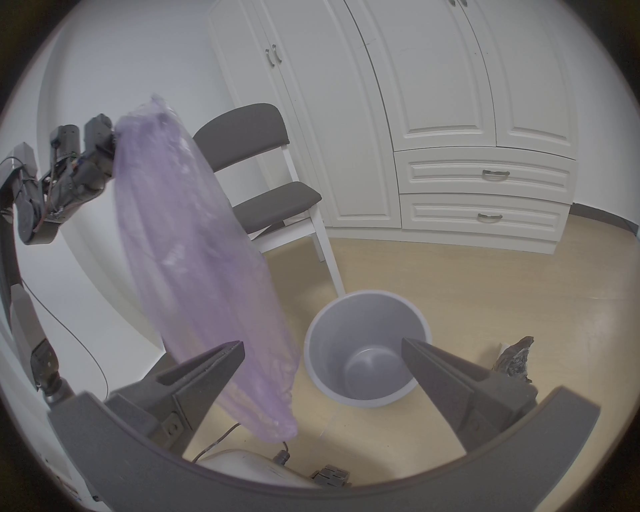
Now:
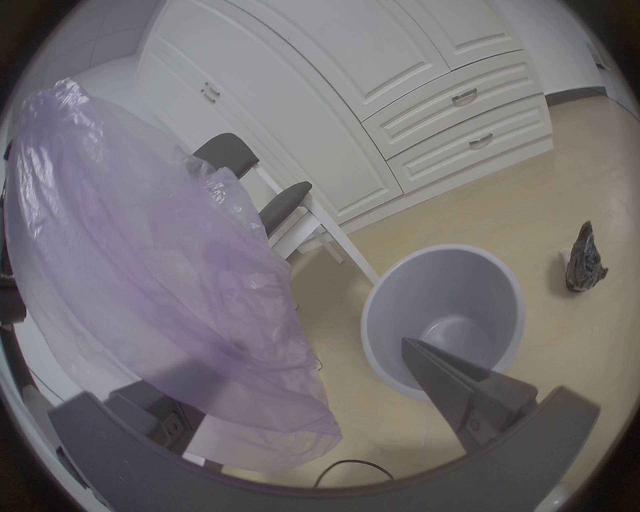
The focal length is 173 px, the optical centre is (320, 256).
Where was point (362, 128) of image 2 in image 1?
[392, 157]
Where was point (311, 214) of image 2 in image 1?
[310, 221]
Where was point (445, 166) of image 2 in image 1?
[448, 223]
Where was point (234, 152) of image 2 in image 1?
[269, 127]
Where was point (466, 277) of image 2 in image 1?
[404, 327]
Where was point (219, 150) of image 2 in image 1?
[257, 118]
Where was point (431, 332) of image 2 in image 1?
[364, 353]
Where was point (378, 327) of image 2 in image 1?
[322, 333]
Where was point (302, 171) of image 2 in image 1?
[324, 167]
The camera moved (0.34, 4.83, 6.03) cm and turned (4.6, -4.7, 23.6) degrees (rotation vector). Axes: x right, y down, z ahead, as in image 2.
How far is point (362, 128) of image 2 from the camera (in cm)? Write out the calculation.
Match in image 1: (392, 157)
Lens distortion: too large to triangulate
Estimated depth ≈ 56.7 cm
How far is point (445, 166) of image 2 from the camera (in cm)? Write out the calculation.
Match in image 1: (448, 223)
Lens distortion: too large to triangulate
Estimated depth ≈ 56.6 cm
